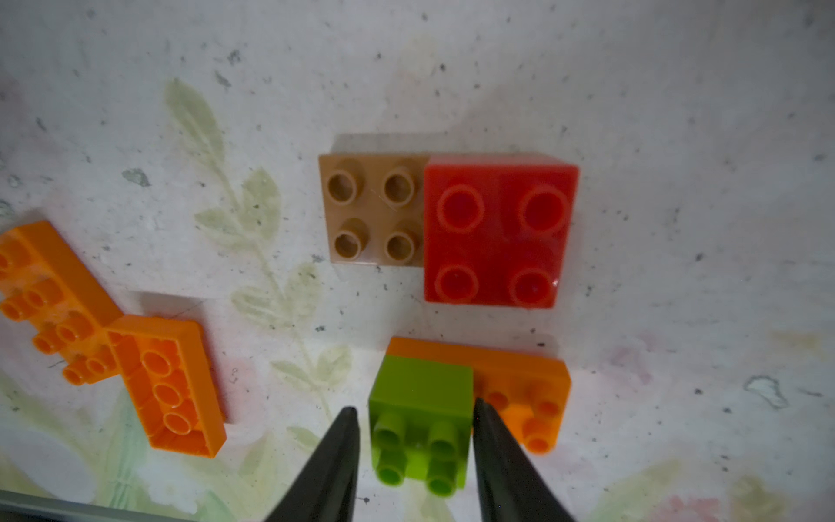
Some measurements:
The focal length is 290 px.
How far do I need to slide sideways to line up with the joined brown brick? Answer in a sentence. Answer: That's 1.4 centimetres left.
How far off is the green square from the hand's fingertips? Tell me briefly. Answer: Looks like 1.0 centimetres.
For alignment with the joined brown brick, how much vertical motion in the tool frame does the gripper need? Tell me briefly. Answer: Roughly 6.1 centimetres up.
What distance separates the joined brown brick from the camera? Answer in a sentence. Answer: I'd say 8.6 centimetres.
